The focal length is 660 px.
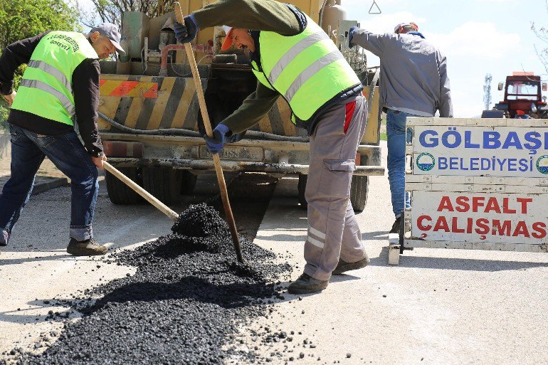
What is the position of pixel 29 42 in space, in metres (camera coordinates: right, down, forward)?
(-1.93, -1.11, 5.09)

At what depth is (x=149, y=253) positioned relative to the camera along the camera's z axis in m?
5.06

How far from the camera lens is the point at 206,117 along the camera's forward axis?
468cm

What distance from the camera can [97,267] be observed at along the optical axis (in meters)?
4.75

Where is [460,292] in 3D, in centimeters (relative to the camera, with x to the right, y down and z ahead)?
(124, 72, 442)

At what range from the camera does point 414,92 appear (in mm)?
6291

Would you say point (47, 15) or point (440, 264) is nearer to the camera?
point (440, 264)

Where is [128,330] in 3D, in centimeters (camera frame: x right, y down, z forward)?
(-73, 74, 328)

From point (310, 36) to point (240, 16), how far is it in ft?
1.83

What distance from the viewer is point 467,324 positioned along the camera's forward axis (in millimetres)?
3733

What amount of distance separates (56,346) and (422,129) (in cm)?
343

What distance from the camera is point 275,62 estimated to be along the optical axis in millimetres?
4263

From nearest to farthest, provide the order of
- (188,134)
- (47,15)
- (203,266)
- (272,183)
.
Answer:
(203,266) → (188,134) → (272,183) → (47,15)

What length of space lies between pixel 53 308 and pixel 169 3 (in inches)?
263

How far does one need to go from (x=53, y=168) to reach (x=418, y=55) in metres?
7.57

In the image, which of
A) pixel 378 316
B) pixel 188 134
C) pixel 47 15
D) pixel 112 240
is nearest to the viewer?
pixel 378 316

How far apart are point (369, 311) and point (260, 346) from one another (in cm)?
89

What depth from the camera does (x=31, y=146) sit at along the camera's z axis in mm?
5078

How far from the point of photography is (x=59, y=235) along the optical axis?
5881mm

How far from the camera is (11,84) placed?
5156 millimetres

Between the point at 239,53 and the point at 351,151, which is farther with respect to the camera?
the point at 239,53

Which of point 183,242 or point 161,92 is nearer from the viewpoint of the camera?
point 183,242

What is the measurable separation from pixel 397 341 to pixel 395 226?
2.78 metres
